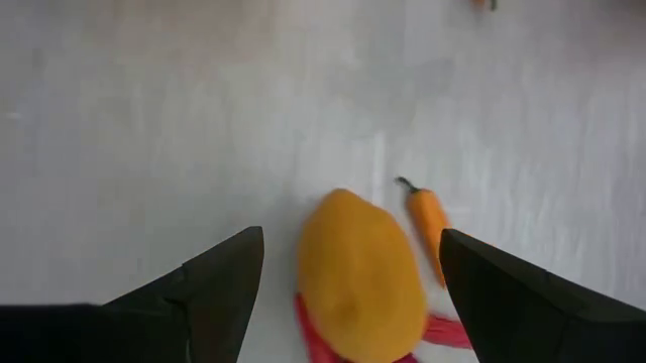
Operator: side-to-side offset of the plump yellow-orange fruit @ (x=359, y=277) from fingertips
A rough figure will do. Reply in plain English.
Robot: 4 millimetres right.
Operator: Can you confirm the jaws are lined up with the thin orange stick @ (x=429, y=224) to within 40 millimetres? True or false?
Robot: False.
Operator: What's the vertical misalignment between the gripper heading and the plump yellow-orange fruit @ (x=359, y=277), seen in the wrist cam? A rough figure will do. Reply in plain English.
Robot: Around 23 millimetres down, I think.
Operator: how far till the fingertips are even with the thin orange stick @ (x=429, y=224)
A rough figure will do. Reply in plain English.
Robot: The thin orange stick @ (x=429, y=224) is 59 millimetres ahead.
